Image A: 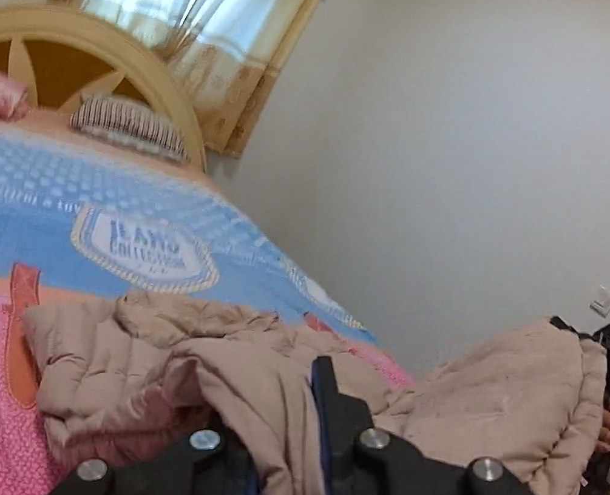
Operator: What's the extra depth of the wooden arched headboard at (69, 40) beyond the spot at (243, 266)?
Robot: 42 cm
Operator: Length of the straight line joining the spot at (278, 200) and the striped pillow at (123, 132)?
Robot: 122 cm
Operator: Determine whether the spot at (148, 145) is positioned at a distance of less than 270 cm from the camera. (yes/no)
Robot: yes
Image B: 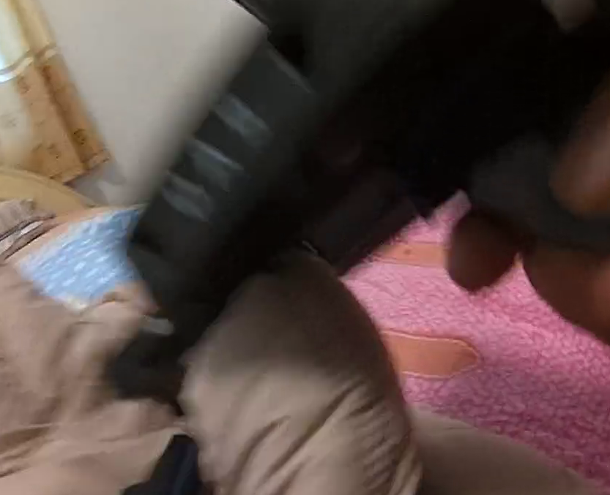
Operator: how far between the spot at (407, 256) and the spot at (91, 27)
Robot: 199 cm
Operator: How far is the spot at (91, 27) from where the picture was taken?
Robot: 172 cm
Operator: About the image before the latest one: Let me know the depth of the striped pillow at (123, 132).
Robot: 148 cm
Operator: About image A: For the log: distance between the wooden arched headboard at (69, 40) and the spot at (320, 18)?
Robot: 150 cm
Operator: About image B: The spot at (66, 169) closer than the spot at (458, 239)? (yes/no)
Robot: no
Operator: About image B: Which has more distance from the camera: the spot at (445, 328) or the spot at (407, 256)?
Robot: the spot at (407, 256)
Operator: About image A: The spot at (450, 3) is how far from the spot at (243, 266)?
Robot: 204 cm
